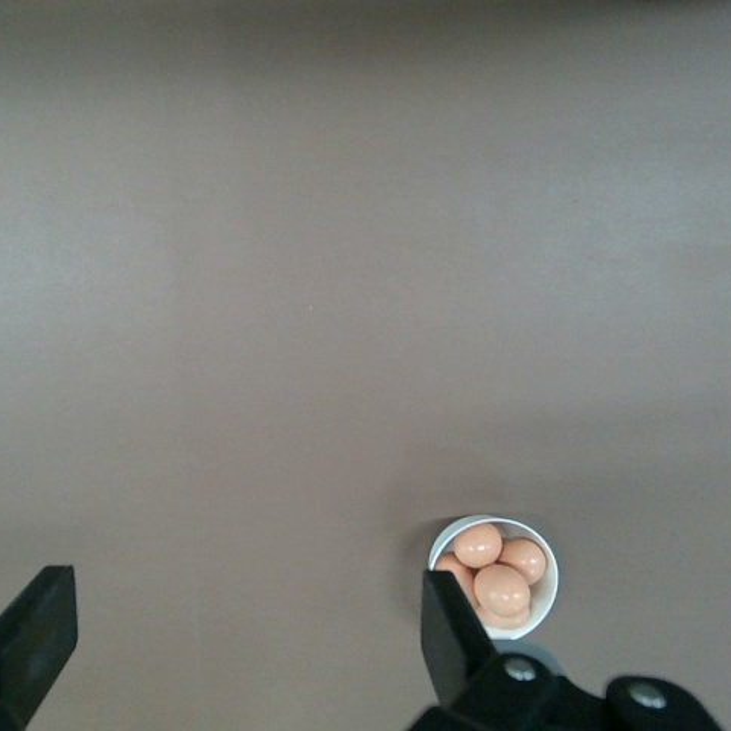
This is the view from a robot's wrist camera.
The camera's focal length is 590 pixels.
Not the length, the width: how wide is the egg at pixel (477, 547)? Answer in a sentence.
Answer:
The real-world width of the egg at pixel (477, 547) is close to 4.4 cm.
Straight-line distance, the bowl at pixel (544, 590) to the egg at pixel (477, 547)? Answer in a sentence.
Answer:
The direct distance between the bowl at pixel (544, 590) and the egg at pixel (477, 547) works out to 8.1 cm.
